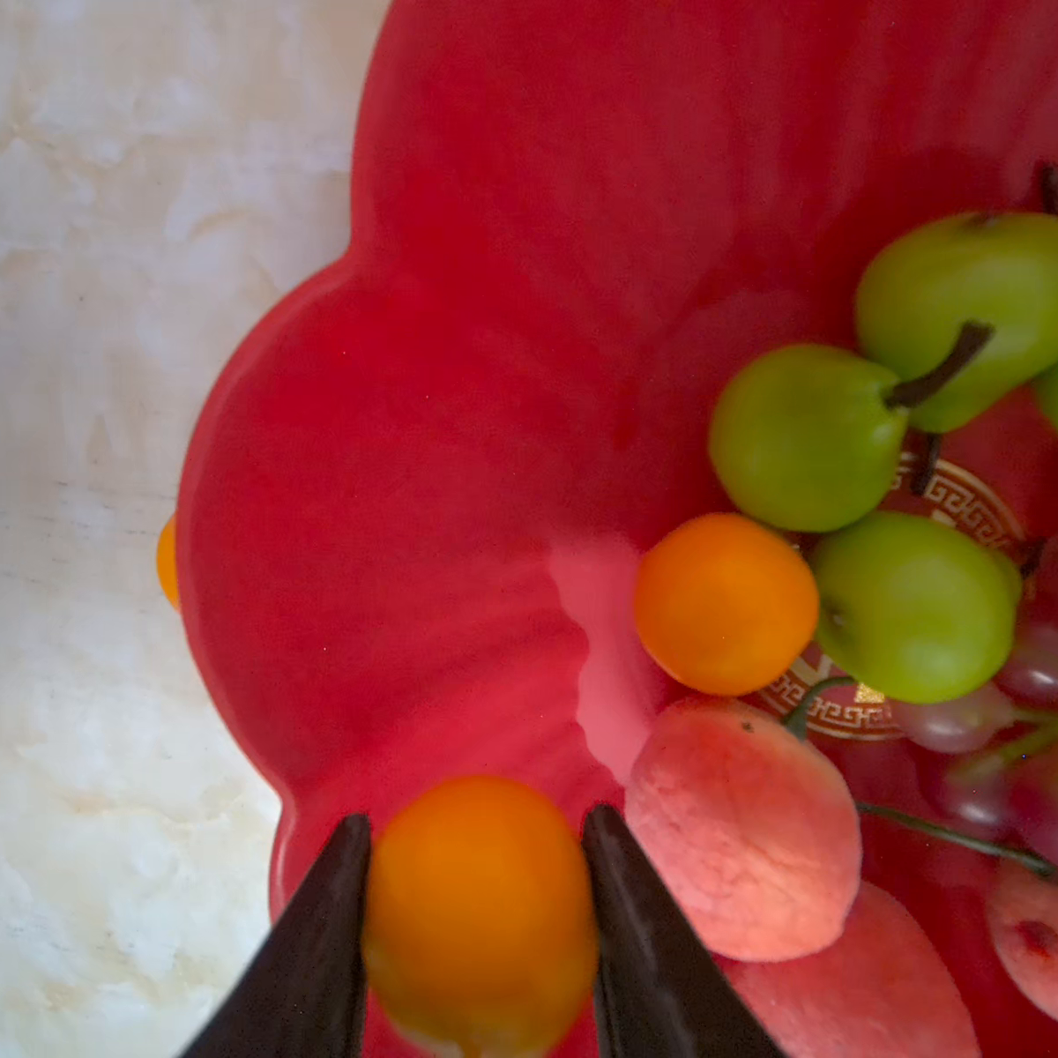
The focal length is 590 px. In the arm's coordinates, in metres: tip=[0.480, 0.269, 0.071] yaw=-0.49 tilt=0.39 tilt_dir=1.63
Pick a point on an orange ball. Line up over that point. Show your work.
Orange ball: at (479, 915)
Where the gripper would land: (471, 843)
Offset right in the image ≈ 0.005 m
Offset up in the image ≈ 0.004 m
Image right, in the arm's axes = (cos(yaw), sin(yaw)) = (cos(-0.49), sin(-0.49)) = (0.882, -0.471)
Image up, in the arm's axes = (-sin(yaw), cos(yaw)) = (0.471, 0.882)
Move = offset right × image right + offset up × image up = 0.005 × (0.882, -0.471) + 0.004 × (0.471, 0.882) = (0.006, 0.001) m
Target = tip + move = (0.480, 0.269) + (0.006, 0.001) = (0.486, 0.270) m
Length of the move = √(0.006² + 0.001²) = 0.006 m
Lined up already (within 0.02 m)? 0.006 < 0.02, so yes
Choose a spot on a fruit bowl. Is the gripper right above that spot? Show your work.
Fruit bowl: at (432, 367)
Where the gripper would land: (471, 843)
Offset right in the image ≈ -0.011 m
Offset up in the image ≈ 0.071 m
Image right, in the arm's axes = (cos(yaw), sin(yaw)) = (cos(-0.49), sin(-0.49)) = (0.882, -0.471)
Image up, in the arm's axes = (-sin(yaw), cos(yaw)) = (0.471, 0.882)
Move = offset right × image right + offset up × image up = -0.011 × (0.882, -0.471) + 0.071 × (0.471, 0.882) = (0.024, 0.068) m
Target = tip + move = (0.480, 0.269) + (0.024, 0.068) = (0.504, 0.337) m
Length of the move = √(0.024² + 0.068²) = 0.072 m
Lined up (within 0.02 m)? 0.072 ≥ 0.02, so no
